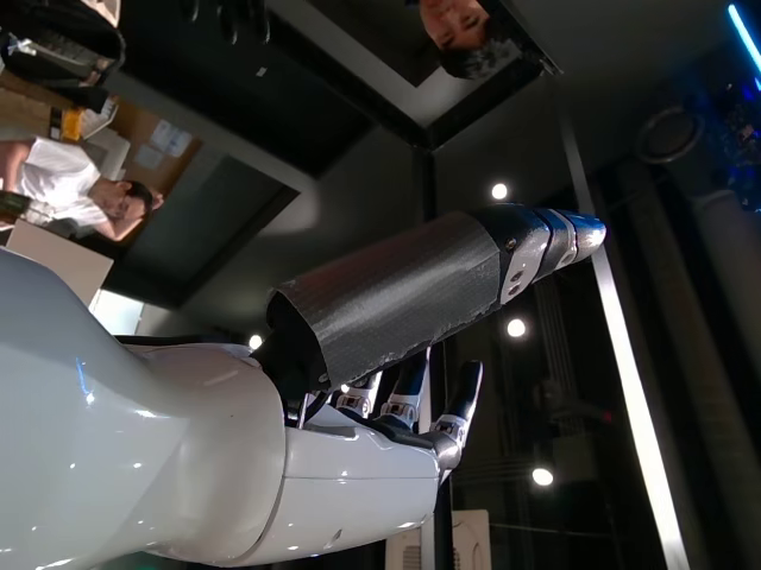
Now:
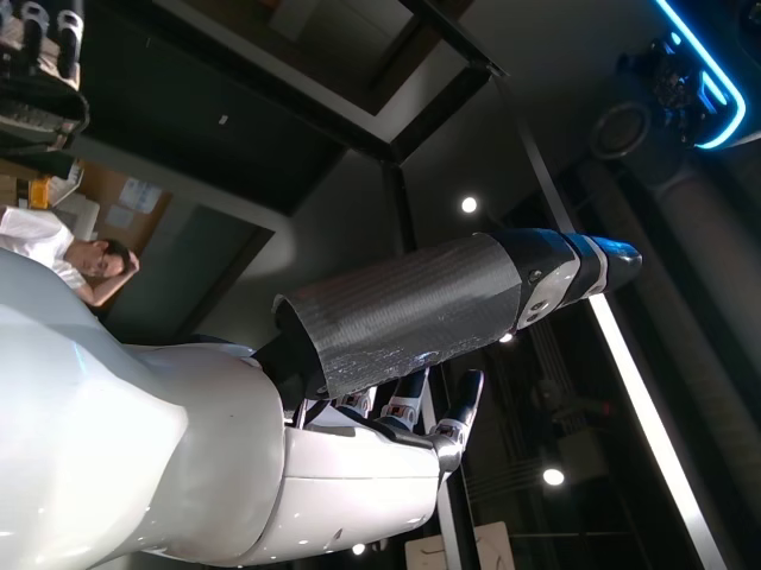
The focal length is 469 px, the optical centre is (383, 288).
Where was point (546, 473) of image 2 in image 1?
[536, 471]
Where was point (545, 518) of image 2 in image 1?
[528, 512]
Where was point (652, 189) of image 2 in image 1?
[691, 200]
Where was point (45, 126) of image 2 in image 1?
[80, 60]
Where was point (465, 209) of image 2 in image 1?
[495, 195]
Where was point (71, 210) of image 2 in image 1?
[102, 145]
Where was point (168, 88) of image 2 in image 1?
[209, 32]
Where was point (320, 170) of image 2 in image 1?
[353, 136]
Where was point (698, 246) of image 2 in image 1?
[730, 266]
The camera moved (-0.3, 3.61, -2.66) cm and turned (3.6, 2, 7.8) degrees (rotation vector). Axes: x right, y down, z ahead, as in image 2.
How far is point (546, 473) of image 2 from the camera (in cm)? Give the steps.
In image 1: (536, 471)
Lens distortion: small
Corrected for the turn = (536, 471) rotated by (-3.6, -2, -7.8) degrees = (547, 481)
Disparity in y = 481 − 473 = 8 px, too small to triangulate
Depth ≈ 308.9 cm
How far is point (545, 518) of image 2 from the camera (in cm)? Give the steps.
In image 1: (528, 512)
Lens distortion: small
Corrected for the turn = (528, 512) rotated by (-3.6, -2, -7.8) degrees = (546, 525)
Disparity in y = 525 − 518 = 7 px, too small to triangulate
Depth ≈ 307.2 cm
